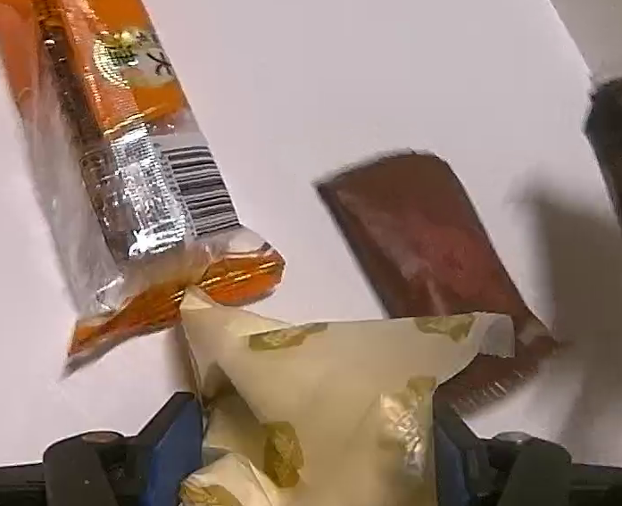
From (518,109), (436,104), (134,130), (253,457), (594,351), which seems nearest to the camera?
(253,457)

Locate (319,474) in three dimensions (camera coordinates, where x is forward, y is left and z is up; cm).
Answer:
(13.1, -0.2, -4.5)

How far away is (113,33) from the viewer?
0.179m

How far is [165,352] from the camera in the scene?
0.177 meters

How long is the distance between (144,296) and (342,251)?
2.88 inches

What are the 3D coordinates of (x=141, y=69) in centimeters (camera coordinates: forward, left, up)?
(17.8, 4.7, 5.1)

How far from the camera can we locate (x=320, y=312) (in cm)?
20.2

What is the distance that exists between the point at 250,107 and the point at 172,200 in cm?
7.3

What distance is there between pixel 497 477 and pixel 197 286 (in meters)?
0.097

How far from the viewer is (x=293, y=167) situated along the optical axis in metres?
0.222

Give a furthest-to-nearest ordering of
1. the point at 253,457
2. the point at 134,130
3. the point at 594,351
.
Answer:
the point at 594,351 → the point at 134,130 → the point at 253,457

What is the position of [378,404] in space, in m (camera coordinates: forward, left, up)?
(0.132, -0.014, -0.031)

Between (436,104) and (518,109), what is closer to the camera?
(436,104)

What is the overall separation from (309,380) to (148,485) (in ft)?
0.161

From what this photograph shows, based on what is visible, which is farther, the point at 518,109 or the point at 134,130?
the point at 518,109

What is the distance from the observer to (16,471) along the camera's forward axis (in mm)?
91

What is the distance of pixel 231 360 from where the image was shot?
146mm

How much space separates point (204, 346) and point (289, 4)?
16.0cm

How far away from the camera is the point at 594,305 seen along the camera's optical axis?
25.4 centimetres

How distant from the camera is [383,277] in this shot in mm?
210

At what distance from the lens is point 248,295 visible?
0.617ft

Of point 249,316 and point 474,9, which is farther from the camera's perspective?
point 474,9

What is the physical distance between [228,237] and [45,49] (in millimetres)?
77
